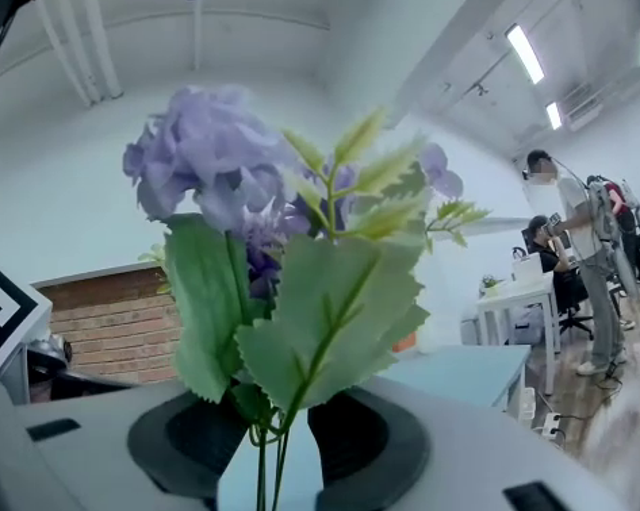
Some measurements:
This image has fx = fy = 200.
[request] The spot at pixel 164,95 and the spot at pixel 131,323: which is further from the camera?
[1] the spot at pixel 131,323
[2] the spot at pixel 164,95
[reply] [2] the spot at pixel 164,95
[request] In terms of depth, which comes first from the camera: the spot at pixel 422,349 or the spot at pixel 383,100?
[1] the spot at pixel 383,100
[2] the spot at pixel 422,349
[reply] [2] the spot at pixel 422,349
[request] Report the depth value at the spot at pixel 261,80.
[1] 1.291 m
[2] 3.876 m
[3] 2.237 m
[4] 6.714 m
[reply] [1] 1.291 m
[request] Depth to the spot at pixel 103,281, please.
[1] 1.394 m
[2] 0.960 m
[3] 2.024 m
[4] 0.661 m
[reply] [4] 0.661 m
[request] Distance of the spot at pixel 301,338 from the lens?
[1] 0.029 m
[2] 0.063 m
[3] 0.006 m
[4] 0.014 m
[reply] [2] 0.063 m
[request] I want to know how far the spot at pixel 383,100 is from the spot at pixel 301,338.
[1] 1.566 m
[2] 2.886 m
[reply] [1] 1.566 m
